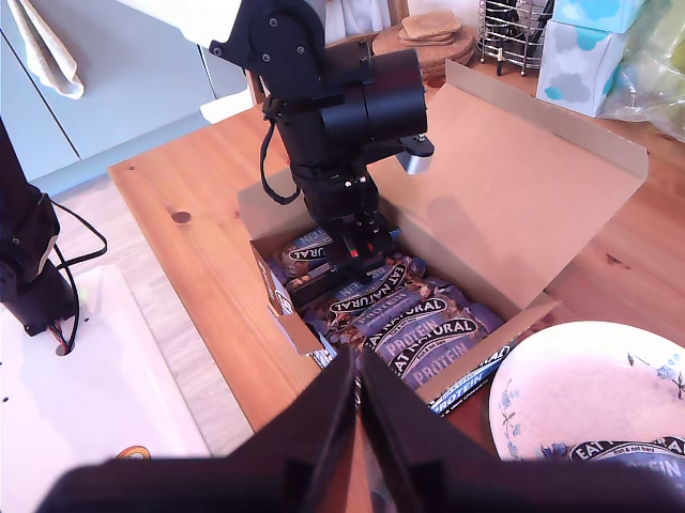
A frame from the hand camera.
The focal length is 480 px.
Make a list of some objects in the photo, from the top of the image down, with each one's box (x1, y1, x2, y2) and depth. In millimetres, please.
- beige towel: [7, 0, 85, 99], 1618 mm
- clear plastic bag: [600, 0, 685, 142], 656 mm
- black wire basket: [477, 0, 554, 76], 821 mm
- blue and white tissue box: [536, 21, 627, 118], 686 mm
- open cardboard box: [239, 61, 649, 415], 437 mm
- white floral plate: [489, 322, 685, 460], 425 mm

